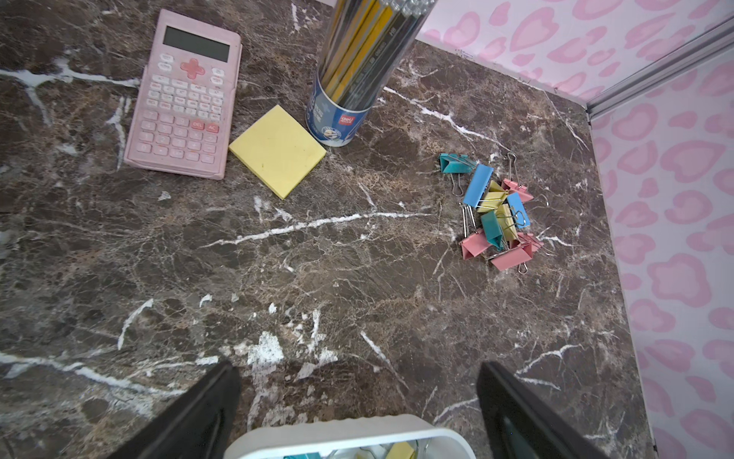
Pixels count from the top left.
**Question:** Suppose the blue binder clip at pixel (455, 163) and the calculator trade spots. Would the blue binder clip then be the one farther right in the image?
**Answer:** No

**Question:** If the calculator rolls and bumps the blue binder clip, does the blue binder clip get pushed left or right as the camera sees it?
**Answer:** Right

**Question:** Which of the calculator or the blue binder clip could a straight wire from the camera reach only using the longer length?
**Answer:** The blue binder clip

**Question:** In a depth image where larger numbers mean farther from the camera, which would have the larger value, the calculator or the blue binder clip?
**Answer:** The blue binder clip

